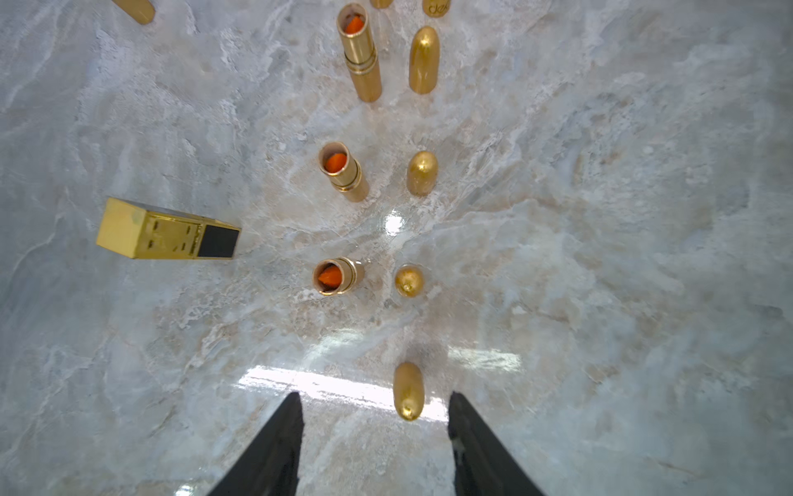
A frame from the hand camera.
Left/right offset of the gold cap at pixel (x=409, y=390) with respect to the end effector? Right by 0.6 inches.
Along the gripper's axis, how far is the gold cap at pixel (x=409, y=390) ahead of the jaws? 1.7 inches.
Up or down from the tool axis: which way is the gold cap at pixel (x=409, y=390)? Down.
